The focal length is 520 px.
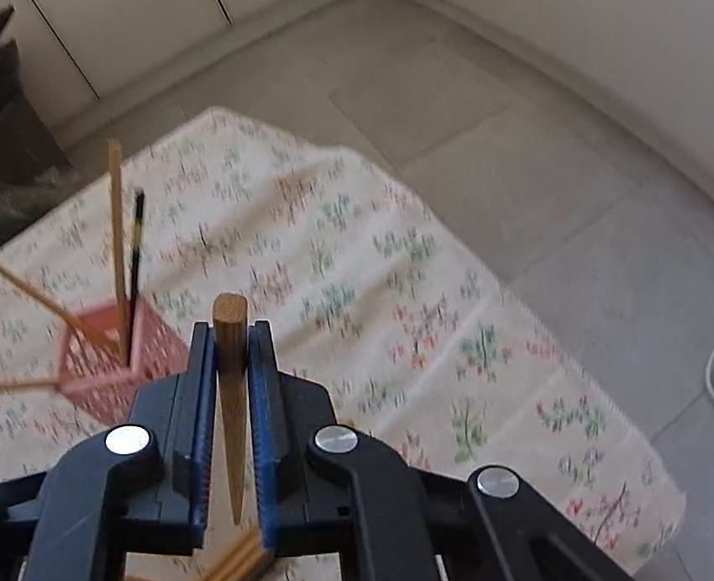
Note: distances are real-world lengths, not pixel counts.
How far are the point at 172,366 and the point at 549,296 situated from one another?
50.3 centimetres

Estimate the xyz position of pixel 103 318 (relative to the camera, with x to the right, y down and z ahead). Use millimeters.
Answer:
(-189, 25, 358)

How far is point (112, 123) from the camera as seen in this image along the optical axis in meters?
1.229

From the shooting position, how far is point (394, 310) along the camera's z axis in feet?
1.337

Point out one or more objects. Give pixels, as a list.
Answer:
- pink mesh basket (116, 368)

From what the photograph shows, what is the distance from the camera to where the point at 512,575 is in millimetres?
58

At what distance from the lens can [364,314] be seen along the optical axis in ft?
1.343

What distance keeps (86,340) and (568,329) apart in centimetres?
55.9

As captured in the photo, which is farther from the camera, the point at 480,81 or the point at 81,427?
the point at 480,81

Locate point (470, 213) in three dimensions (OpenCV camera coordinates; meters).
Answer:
(0.178, -0.113, 0.781)

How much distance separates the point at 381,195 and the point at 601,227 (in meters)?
0.408

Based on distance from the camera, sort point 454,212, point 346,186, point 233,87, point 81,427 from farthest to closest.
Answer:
point 233,87 > point 454,212 > point 346,186 > point 81,427

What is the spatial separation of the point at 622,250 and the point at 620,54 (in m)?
0.278

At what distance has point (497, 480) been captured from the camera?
2.96 inches

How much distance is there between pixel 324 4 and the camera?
1.275m

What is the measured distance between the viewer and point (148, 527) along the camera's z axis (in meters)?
0.062

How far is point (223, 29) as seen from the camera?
3.926 feet

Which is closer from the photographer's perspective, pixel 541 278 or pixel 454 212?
pixel 541 278
